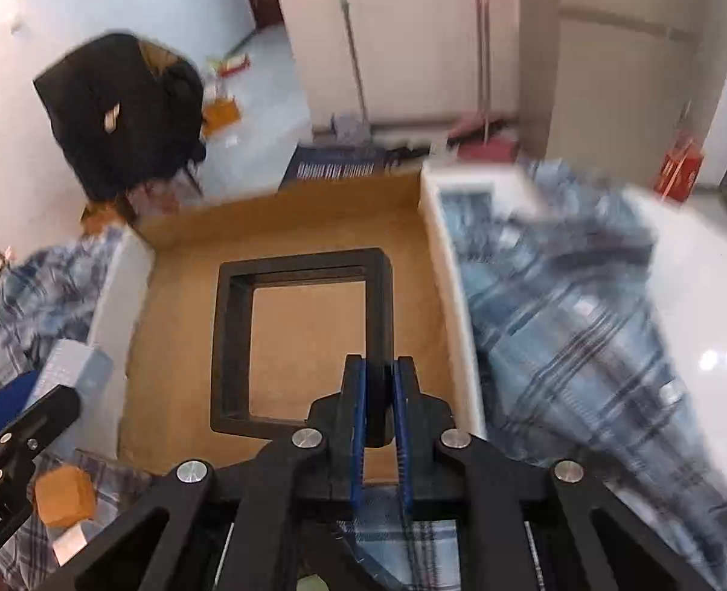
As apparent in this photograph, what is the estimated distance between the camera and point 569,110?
0.939m

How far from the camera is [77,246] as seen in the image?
33.1 cm

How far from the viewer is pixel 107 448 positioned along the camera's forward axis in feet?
0.628

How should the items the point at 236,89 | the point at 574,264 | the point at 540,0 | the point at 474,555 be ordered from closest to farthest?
the point at 474,555 → the point at 574,264 → the point at 540,0 → the point at 236,89

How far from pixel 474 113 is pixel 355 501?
5.552 ft

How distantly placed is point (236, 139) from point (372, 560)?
6.859ft

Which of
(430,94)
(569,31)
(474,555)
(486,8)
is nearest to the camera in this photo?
(474,555)

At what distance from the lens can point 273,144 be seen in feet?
5.695

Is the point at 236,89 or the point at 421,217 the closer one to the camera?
the point at 421,217

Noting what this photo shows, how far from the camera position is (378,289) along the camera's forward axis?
12.4 cm

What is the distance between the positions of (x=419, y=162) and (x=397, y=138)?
0.199m

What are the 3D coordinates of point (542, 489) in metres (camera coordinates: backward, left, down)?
(-0.064, -0.037, 0.042)

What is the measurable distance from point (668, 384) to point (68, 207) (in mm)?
2203

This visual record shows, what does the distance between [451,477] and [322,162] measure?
159.1cm

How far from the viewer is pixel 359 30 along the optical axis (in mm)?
1187

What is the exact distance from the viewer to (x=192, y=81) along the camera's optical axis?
1067 millimetres

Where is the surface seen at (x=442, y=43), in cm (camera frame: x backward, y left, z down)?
(-119.6, -30.8, -98.8)

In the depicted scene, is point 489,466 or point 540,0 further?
point 540,0

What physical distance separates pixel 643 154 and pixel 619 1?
0.606 meters

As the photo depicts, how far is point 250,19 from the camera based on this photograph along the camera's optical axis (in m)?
3.115

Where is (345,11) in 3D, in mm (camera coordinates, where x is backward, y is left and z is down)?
(-1117, 76, -1084)

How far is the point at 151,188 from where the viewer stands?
165.5 cm

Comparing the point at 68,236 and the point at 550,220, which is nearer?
the point at 550,220
